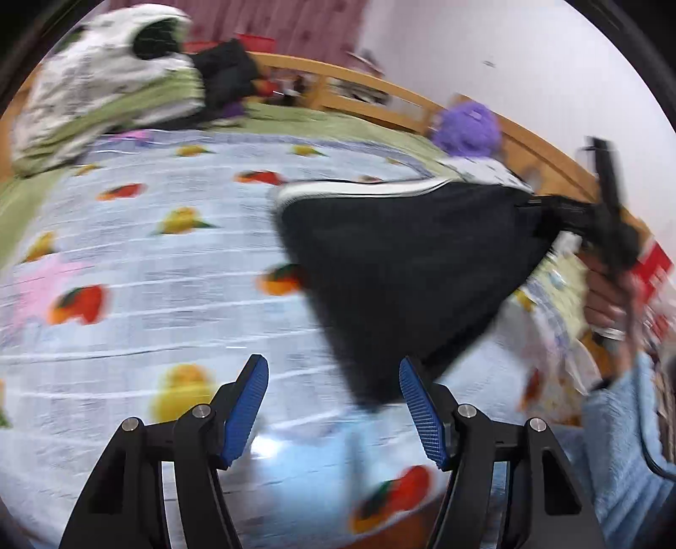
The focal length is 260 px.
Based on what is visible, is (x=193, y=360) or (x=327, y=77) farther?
(x=327, y=77)

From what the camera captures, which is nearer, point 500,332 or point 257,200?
point 500,332

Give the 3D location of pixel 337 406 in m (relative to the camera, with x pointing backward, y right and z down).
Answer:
(-0.189, 0.003, 0.087)

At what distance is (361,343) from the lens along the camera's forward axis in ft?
0.758

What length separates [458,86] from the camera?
3.619ft

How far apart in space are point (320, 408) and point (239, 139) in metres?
0.605

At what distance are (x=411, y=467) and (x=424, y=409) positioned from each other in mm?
129

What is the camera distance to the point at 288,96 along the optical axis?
1459mm

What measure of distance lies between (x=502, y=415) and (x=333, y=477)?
19.4cm

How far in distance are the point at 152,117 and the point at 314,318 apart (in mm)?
642

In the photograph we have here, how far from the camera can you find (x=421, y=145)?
1.093 metres

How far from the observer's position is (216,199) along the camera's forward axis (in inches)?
13.32

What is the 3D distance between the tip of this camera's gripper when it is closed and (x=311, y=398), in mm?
75

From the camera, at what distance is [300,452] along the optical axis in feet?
0.517

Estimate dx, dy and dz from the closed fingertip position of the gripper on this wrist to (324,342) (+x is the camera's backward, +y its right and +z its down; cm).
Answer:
(-9.7, -0.8, 0.8)

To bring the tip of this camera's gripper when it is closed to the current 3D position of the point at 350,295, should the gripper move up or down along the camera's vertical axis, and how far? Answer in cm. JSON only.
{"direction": "up", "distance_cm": 3.3}

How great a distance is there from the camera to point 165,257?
0.796ft

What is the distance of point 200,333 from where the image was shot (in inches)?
7.82

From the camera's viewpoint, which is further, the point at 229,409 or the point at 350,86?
the point at 350,86

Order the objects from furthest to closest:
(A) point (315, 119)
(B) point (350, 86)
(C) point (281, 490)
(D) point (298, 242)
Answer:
(B) point (350, 86), (A) point (315, 119), (D) point (298, 242), (C) point (281, 490)

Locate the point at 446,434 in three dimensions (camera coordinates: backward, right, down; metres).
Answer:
(-0.068, 0.035, 0.044)

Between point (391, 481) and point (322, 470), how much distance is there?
5.6cm

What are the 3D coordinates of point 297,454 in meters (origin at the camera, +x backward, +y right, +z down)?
(-0.156, -0.025, 0.112)

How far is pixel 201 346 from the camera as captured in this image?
190mm

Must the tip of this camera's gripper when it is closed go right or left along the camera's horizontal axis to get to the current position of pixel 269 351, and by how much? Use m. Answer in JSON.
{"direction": "left", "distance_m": 0.052}

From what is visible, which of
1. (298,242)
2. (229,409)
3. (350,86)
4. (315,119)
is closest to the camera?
(229,409)

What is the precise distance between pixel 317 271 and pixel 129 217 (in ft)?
0.904
